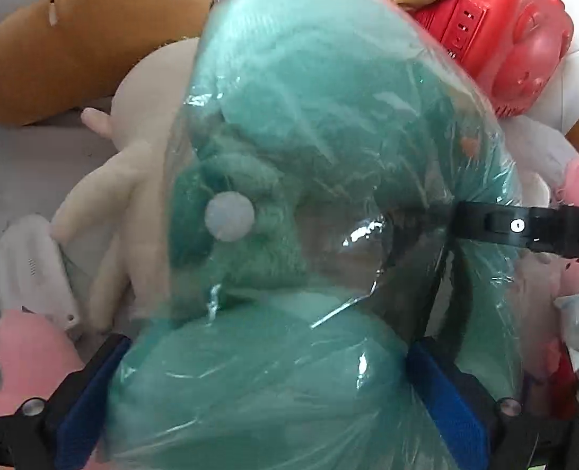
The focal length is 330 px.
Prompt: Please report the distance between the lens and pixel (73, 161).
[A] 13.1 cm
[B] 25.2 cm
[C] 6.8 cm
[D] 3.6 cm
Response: B

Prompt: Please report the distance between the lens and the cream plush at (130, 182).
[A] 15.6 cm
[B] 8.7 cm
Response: A

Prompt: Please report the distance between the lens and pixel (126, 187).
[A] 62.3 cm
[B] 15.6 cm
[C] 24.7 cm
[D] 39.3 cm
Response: B

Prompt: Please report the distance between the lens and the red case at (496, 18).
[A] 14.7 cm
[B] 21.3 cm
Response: B

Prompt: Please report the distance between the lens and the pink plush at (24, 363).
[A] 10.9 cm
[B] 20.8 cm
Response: A

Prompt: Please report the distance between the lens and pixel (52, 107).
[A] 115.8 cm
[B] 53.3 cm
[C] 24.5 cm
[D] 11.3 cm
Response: C

